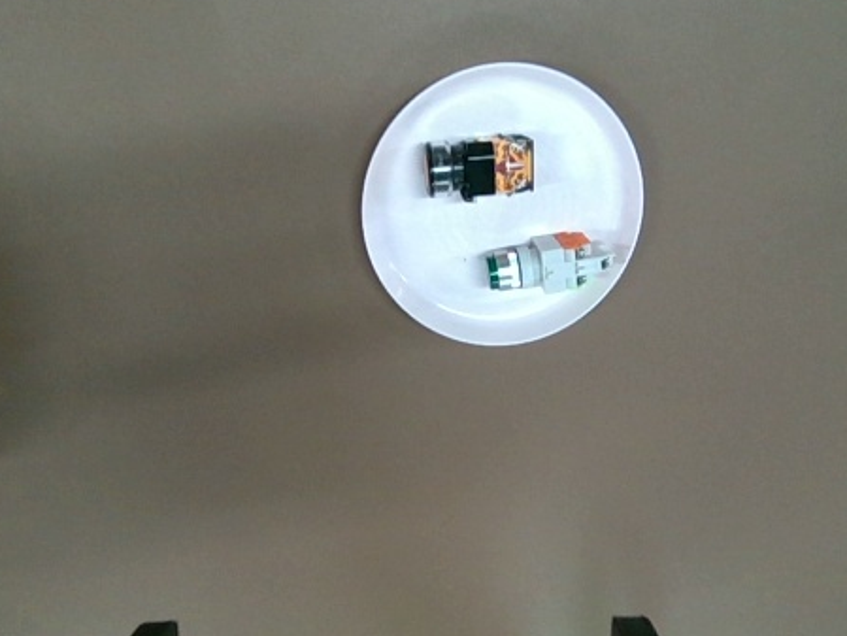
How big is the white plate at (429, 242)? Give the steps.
Real span ≈ 18.5 cm
Edge pixels: (401, 305), (604, 102)
Apparent span = √((604 − 401)² + (305 − 102)²) = 287 px
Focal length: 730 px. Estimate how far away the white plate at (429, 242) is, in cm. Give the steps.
Distance from the camera = focal length × real span ÷ apparent span = 730 × 18.5 ÷ 287 = 47.1 cm
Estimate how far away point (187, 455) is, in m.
0.55
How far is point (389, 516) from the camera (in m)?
0.58
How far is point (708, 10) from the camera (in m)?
0.45
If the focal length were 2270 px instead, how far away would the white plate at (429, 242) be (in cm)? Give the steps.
Distance from the camera = focal length × real span ÷ apparent span = 2270 × 18.5 ÷ 287 = 146.3 cm
